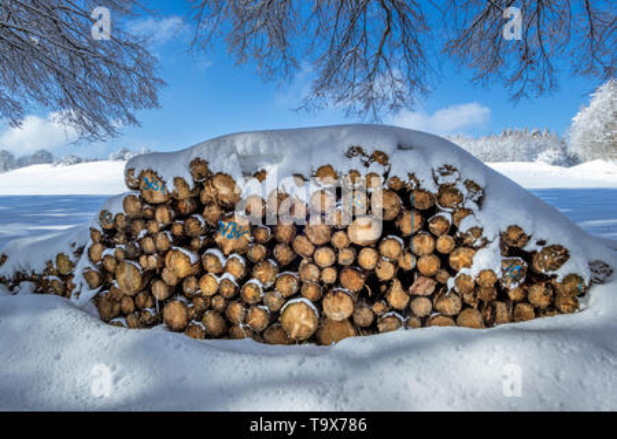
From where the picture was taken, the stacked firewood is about 2.7 m away.
